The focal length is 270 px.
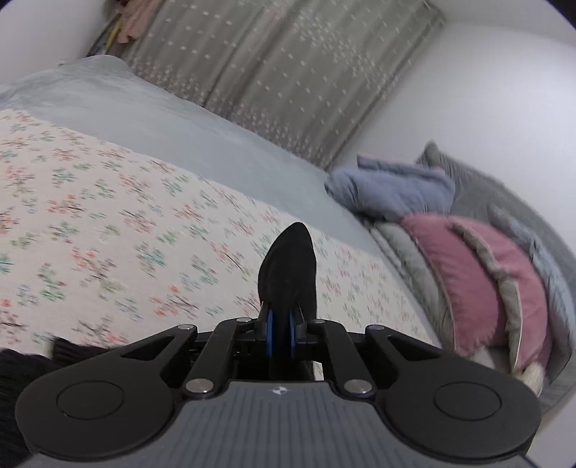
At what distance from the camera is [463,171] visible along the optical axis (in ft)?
4.340

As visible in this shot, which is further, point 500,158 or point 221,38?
point 221,38

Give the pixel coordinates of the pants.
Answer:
(288, 270)

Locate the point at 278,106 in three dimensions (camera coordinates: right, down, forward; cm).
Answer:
(-0.7, -119.2, 208.5)

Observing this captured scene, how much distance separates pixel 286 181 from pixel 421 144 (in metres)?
1.493

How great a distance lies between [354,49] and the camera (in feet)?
5.972

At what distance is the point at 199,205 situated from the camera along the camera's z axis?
1.585ft

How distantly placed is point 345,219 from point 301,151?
1.586 metres

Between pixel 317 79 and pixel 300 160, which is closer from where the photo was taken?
pixel 300 160

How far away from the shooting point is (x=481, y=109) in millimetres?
1365

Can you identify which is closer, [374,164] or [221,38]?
[374,164]

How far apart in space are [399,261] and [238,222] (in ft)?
2.066

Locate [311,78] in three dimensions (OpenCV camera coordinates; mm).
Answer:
(271, -1421, 1967)

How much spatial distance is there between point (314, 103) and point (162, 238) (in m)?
2.201

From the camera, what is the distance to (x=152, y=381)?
0.062m

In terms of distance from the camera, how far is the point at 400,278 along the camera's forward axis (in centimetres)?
84.2

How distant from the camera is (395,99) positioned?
6.900 ft

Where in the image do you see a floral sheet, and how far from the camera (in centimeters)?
[119, 223], 32.9 centimeters

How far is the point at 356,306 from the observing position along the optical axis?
527mm
